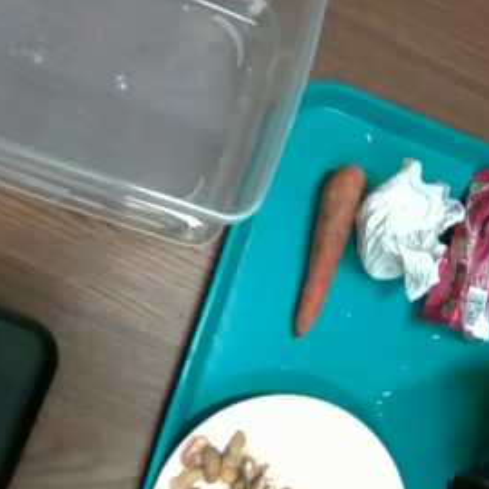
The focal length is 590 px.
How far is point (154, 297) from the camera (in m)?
0.415
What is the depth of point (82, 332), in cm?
40.6
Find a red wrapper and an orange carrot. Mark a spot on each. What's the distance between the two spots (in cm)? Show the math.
Red wrapper: pixel (460, 306), depth ≈ 42.0 cm
Orange carrot: pixel (343, 191), depth ≈ 40.9 cm
Offset across the image ≈ 12.0 cm
Depth offset = 42.0 - 40.9 = 1.1 cm
Total distance = √(offset across the image² + depth offset²) = √(12.0² + 1.1²) = 12.1 cm
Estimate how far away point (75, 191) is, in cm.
40.5
